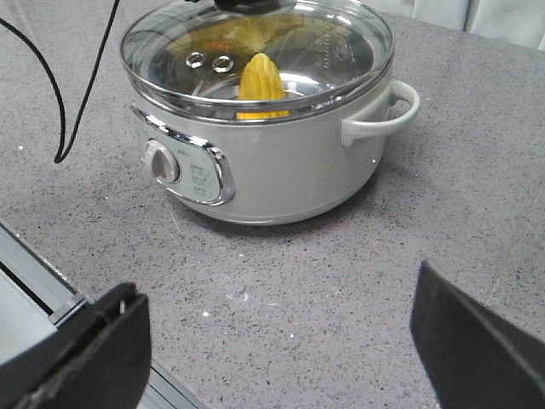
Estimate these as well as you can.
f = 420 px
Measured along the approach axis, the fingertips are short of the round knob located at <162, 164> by 24.2 cm.
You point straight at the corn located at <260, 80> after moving 1.5 cm to the left and 3.0 cm up.
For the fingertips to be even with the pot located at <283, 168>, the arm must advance 21.9 cm.
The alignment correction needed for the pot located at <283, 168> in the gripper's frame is 0.6 cm to the right and 2.6 cm down.
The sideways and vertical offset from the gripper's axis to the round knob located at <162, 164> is 9.6 cm to the left and 2.9 cm down.
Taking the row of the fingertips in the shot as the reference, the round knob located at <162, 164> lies above it.
